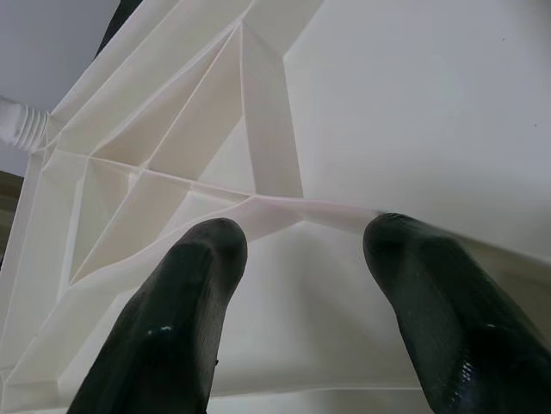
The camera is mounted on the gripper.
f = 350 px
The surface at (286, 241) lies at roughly 14 cm from the camera.
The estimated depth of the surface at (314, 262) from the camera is 13 cm.
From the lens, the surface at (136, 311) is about 6 cm away.
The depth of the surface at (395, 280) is 8 cm.
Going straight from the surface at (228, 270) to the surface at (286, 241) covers 5 cm.
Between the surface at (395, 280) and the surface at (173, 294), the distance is 5 cm.
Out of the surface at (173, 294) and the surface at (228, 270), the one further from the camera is the surface at (228, 270).
